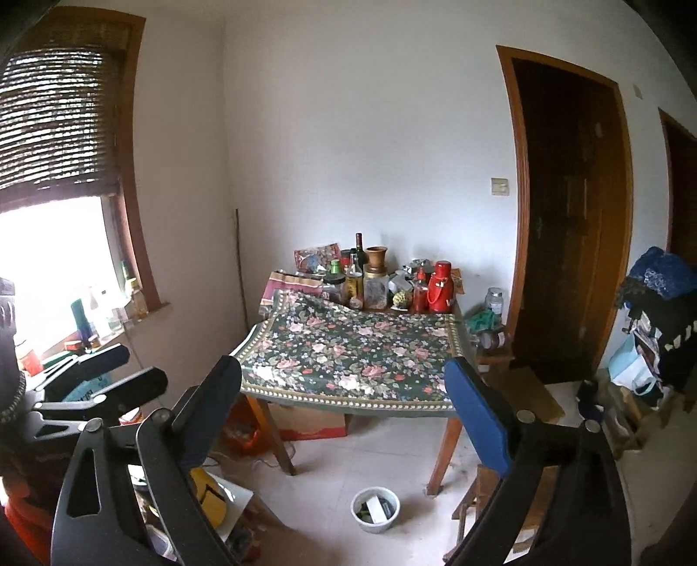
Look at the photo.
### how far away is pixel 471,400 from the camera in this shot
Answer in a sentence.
From the lens, pixel 471,400 is about 9 centimetres away.

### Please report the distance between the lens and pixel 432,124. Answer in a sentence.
From the lens, pixel 432,124 is about 102 centimetres away.

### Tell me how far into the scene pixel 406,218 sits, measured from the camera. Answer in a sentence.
Seen from the camera, pixel 406,218 lies at a depth of 123 centimetres.

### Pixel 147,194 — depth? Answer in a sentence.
From the look of it, pixel 147,194 is 85 centimetres from the camera.

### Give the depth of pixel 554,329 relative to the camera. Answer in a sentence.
From the viewpoint of this photo, pixel 554,329 is 166 centimetres away.

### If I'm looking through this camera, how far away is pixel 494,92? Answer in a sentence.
Pixel 494,92 appears at a camera distance of 86 centimetres.

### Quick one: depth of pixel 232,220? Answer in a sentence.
Pixel 232,220 sits 144 centimetres from the camera.

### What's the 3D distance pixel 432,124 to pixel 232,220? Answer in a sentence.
distance from pixel 432,124 to pixel 232,220 is roughly 119 centimetres

